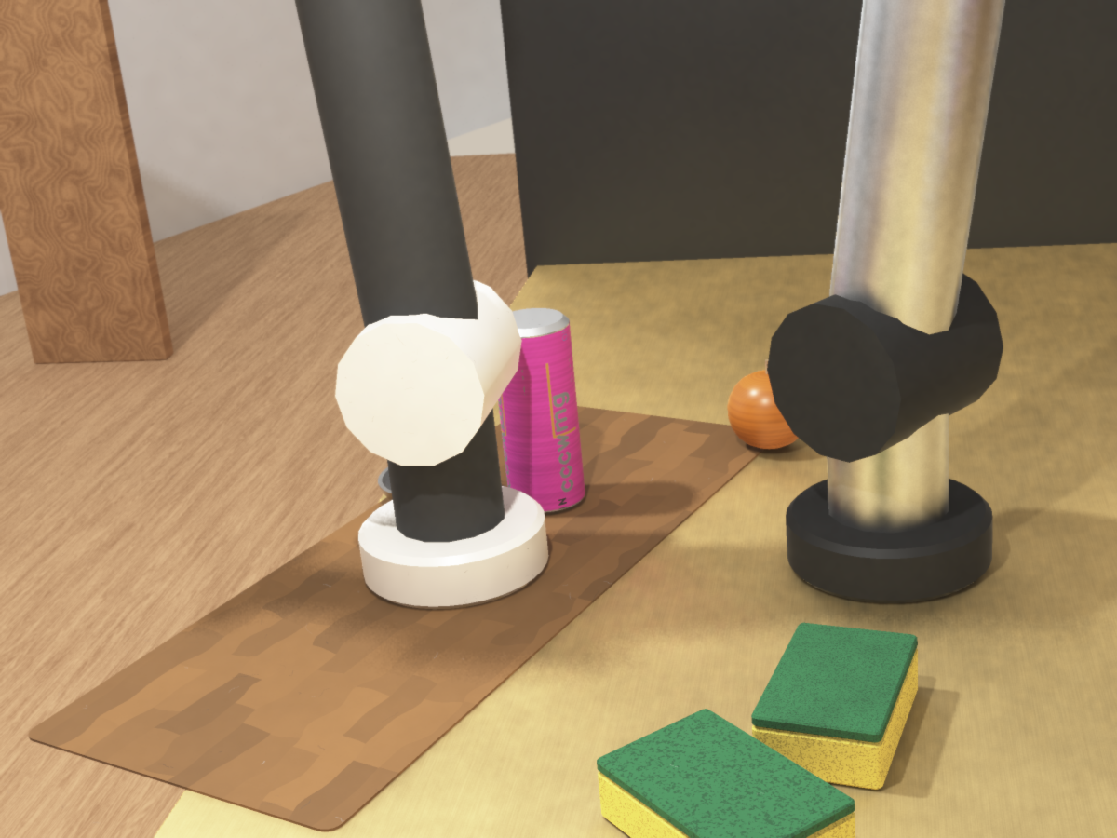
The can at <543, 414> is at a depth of 1.051 m.
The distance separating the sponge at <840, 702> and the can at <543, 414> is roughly 0.347 m.
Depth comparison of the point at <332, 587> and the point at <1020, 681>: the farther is the point at <332, 587>.
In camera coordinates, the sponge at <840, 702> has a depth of 0.770 m.
